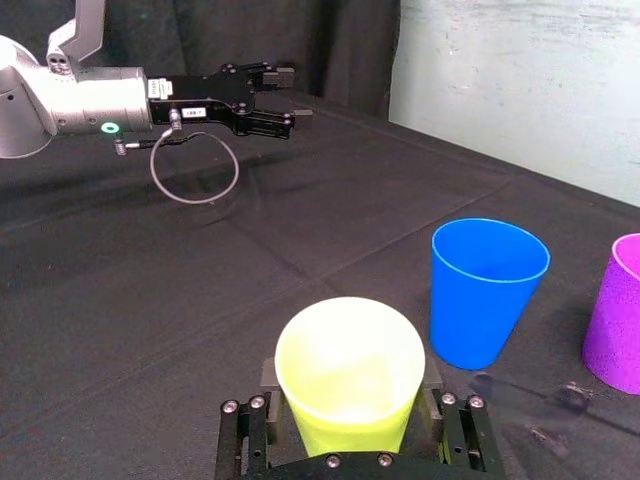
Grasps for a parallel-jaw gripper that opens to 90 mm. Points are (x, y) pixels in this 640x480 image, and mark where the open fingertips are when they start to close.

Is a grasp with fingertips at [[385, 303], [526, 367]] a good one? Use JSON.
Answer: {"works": false, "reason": "slips"}

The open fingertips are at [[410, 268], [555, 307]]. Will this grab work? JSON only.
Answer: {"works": true}

